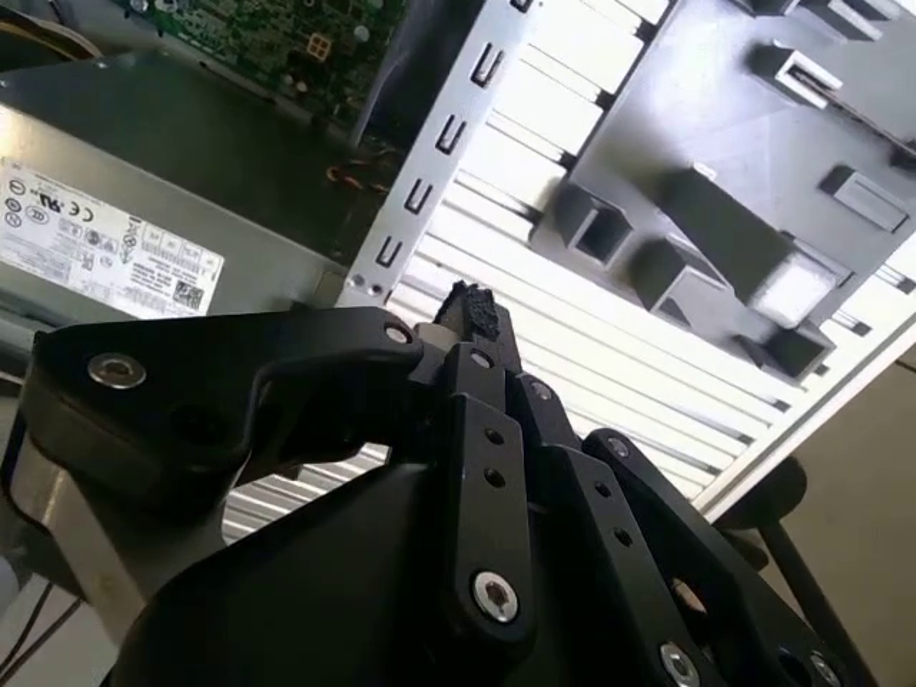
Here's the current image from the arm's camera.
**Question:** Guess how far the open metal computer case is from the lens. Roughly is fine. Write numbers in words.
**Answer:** two hundred six millimetres

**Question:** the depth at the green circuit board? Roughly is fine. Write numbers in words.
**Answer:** three hundred one millimetres

